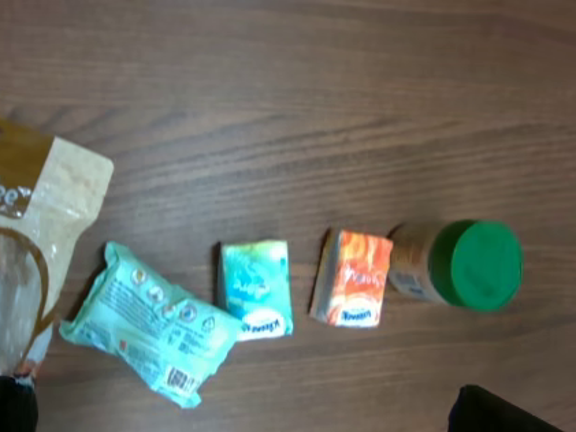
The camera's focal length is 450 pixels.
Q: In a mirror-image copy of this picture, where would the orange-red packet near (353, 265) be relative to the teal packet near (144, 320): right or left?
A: left
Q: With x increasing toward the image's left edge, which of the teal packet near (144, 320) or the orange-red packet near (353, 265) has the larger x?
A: the teal packet
